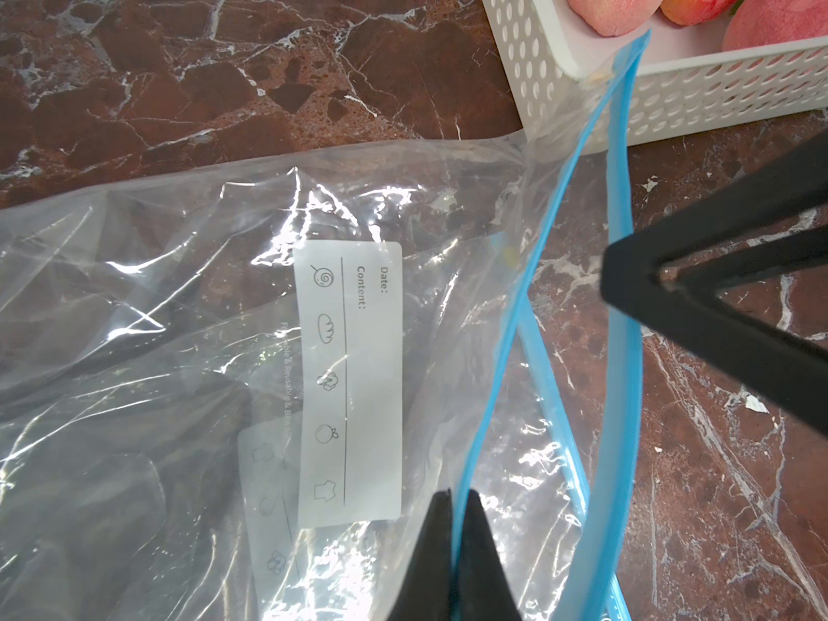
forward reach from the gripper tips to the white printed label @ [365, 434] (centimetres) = 8.5
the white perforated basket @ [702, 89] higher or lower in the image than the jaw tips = higher
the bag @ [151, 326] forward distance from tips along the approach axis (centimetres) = 11.9
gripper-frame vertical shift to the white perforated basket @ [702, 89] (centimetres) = up 10.4
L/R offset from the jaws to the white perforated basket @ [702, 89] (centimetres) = right 15.1
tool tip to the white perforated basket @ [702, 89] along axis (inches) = 7.3
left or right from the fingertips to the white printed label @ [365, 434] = left
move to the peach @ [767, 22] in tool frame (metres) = right 0.214, then up 0.145, then forward 0.235
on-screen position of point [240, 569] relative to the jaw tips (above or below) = below
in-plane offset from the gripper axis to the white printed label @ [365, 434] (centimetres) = left 5.1, then down 6.1
